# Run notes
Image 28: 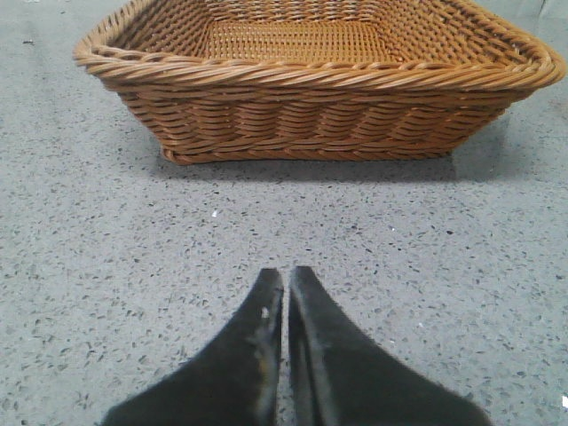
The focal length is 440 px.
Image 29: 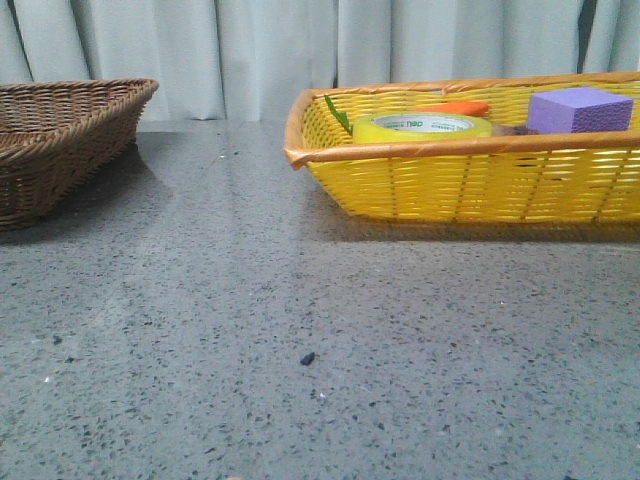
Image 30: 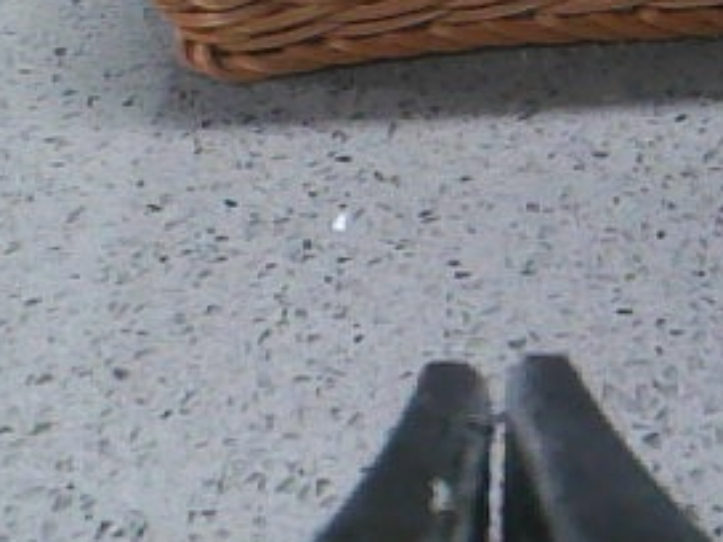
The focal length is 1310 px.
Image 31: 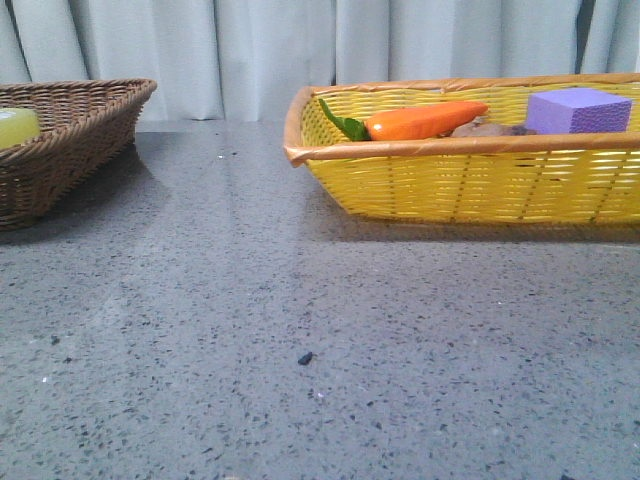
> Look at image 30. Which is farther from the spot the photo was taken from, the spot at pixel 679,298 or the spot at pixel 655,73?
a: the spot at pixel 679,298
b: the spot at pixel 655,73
b
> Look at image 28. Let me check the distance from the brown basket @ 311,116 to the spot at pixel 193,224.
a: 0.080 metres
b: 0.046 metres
a
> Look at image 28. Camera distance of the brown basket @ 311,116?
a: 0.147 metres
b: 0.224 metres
b
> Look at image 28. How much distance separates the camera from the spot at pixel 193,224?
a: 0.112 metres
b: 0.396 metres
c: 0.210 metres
c
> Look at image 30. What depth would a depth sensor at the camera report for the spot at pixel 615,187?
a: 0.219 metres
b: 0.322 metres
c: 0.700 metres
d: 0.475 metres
a
